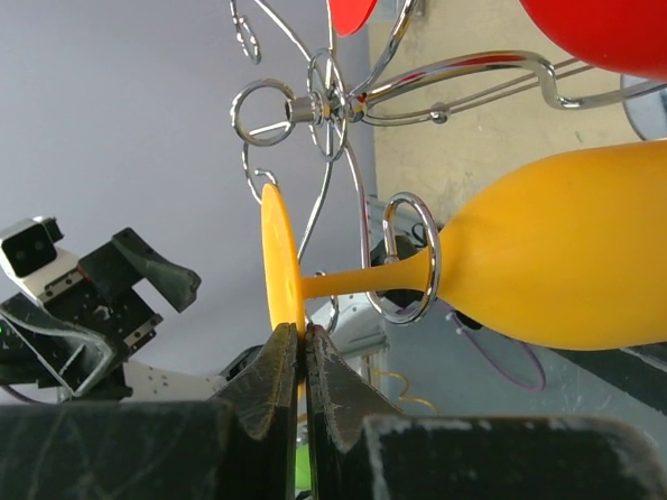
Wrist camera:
| depth to point (76, 239) | 76.3 cm |
| point (27, 94) z-depth | 68.5 cm |
| which nearer point (0, 357) vs point (231, 268) | point (0, 357) |
| dist point (76, 239) to point (249, 456) | 82.9 cm |
